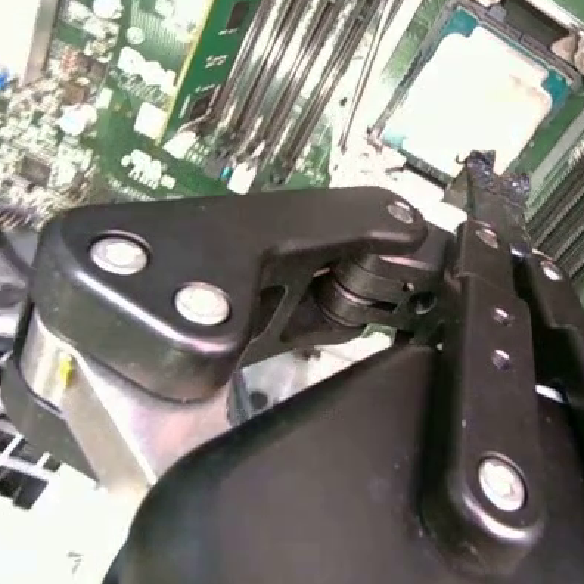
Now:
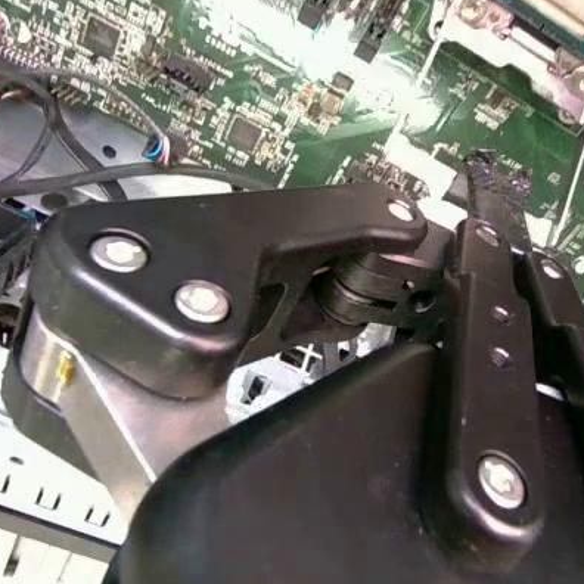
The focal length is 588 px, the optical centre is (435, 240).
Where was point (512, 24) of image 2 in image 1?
[402, 167]
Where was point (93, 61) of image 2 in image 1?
[29, 190]
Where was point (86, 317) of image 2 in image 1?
on the gripper
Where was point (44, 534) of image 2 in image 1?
out of view
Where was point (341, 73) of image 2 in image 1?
hidden
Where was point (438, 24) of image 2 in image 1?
[335, 167]
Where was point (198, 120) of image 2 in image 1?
hidden
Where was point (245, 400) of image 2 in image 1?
hidden
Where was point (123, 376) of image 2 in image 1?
on the gripper
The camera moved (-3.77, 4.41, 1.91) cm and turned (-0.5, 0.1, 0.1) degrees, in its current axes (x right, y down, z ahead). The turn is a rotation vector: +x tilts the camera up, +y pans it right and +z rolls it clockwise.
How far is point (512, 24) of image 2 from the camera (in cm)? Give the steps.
In image 1: (402, 167)
Lens distortion: small
Without the rotation = (402, 167) rotated by (0.5, -0.1, -0.1) degrees = (401, 162)
Disparity in y = 162 − 24 = 138 px
Pixels from centre = 162 − 240 = -78 px
Depth = (focal length × move down − pixels from centre × move ahead) ÷ disparity = (588 × 4.41 − (-78) × 1.91) ÷ 138 = (2593.08 − (-148.98)) ÷ 138 = 2742.06 ÷ 138 = 19.9 cm
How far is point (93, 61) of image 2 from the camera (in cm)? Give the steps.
In image 1: (29, 190)
Lens distortion: small
Without the rotation = (29, 190) rotated by (0.5, -0.1, -0.1) degrees = (27, 185)
Disparity in y = 185 − 61 = 124 px
Pixels from centre = 185 − 240 = -55 px
Depth = (focal length × move down − pixels from centre × move ahead) ÷ disparity = (588 × 4.41 − (-55) × 1.91) ÷ 124 = (2593.08 − (-105.05)) ÷ 124 = 2698.13 ÷ 124 = 21.8 cm
